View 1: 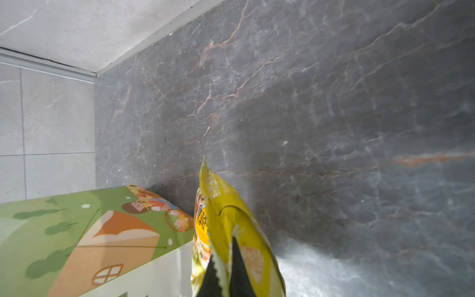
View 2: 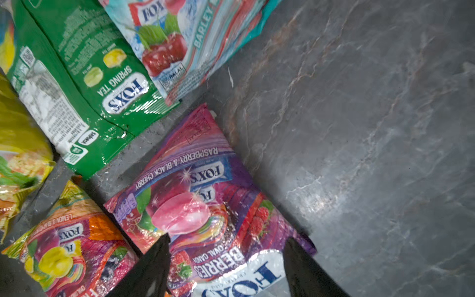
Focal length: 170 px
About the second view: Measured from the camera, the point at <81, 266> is 170 mm away.
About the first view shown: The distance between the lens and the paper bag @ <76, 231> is 161 mm.
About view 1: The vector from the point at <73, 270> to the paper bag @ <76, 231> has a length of 34 mm.
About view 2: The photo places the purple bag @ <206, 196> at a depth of 128 mm.
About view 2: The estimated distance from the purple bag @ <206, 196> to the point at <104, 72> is 125 mm.
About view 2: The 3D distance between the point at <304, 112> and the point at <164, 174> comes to 123 mm.
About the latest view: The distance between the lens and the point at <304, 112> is 132 mm.
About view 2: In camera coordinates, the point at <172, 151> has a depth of 138 mm.
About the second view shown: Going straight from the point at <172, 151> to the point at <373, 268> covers 191 mm.
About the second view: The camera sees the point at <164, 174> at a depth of 137 mm.
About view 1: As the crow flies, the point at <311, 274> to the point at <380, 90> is 155 mm.
